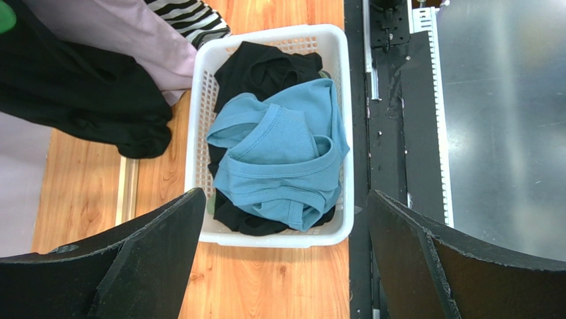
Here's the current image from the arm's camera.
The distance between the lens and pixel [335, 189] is 41.5 cm.
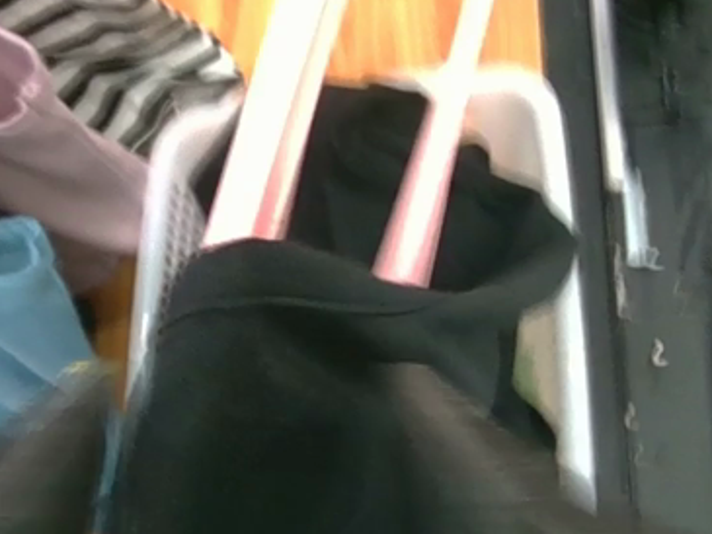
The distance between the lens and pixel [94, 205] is 51.0 cm.
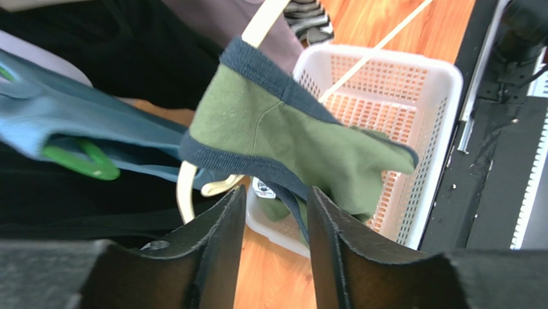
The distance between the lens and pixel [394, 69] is 46.6 cm.
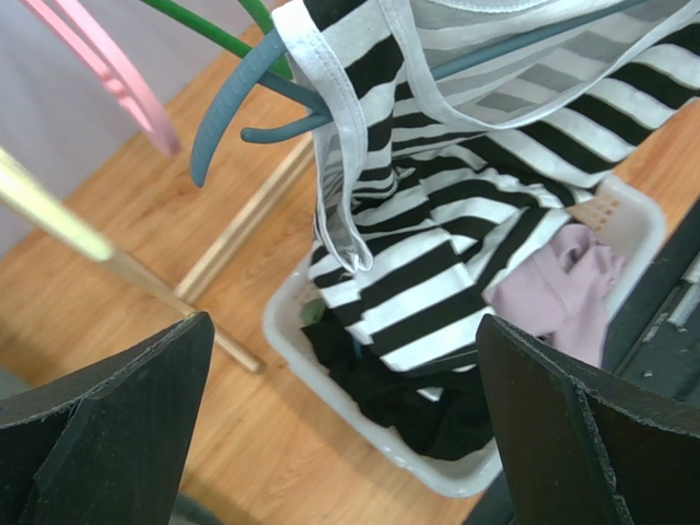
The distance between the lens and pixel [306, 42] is 16.8 cm.
